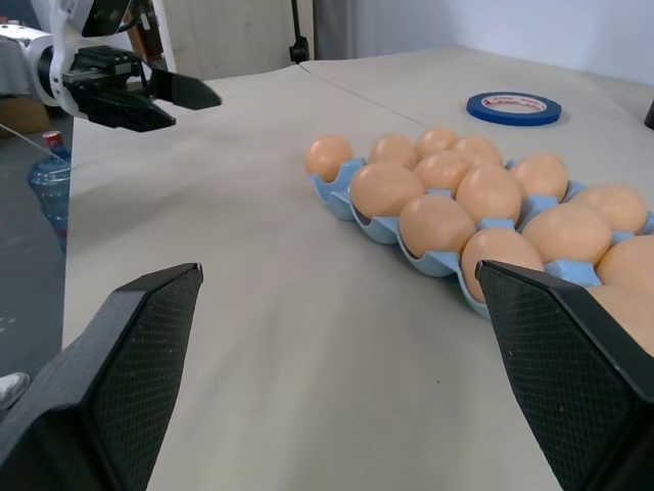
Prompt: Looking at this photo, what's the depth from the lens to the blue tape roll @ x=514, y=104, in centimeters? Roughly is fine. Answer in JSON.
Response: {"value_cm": 57}

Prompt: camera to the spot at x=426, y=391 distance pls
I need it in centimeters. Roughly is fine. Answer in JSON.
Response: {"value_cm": 19}

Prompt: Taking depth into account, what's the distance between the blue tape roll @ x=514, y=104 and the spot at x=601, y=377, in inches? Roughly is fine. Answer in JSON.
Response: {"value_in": 23}

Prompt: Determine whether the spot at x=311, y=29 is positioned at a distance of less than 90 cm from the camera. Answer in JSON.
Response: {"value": false}

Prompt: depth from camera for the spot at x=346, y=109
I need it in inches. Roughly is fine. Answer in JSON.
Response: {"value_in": 23}

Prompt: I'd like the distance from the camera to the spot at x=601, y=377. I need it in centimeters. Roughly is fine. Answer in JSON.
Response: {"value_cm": 6}

